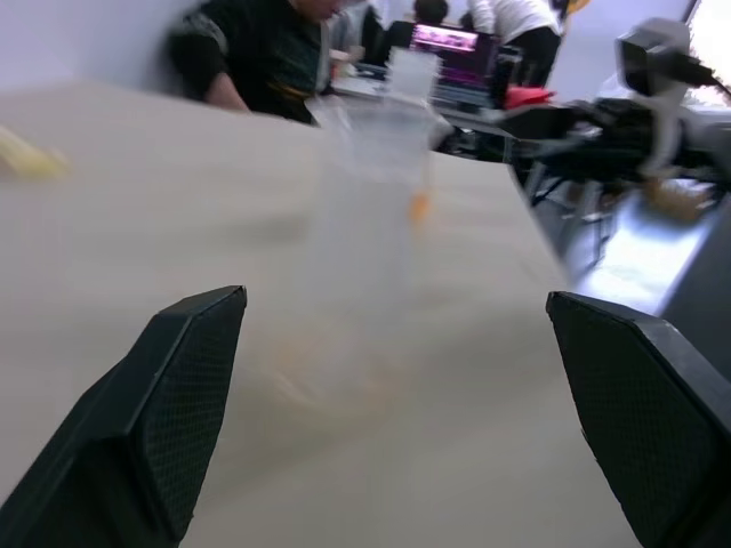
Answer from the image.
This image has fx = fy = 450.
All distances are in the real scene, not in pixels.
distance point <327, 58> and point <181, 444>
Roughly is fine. 1.22 metres
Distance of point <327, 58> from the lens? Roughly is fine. 1.14 metres
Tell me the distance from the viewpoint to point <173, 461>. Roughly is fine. 0.06 metres
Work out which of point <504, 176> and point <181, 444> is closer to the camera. Point <181, 444>
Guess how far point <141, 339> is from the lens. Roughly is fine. 0.07 metres
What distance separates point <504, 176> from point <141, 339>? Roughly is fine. 0.76 metres
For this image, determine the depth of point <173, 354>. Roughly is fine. 0.07 metres
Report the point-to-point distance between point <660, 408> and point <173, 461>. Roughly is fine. 0.07 metres
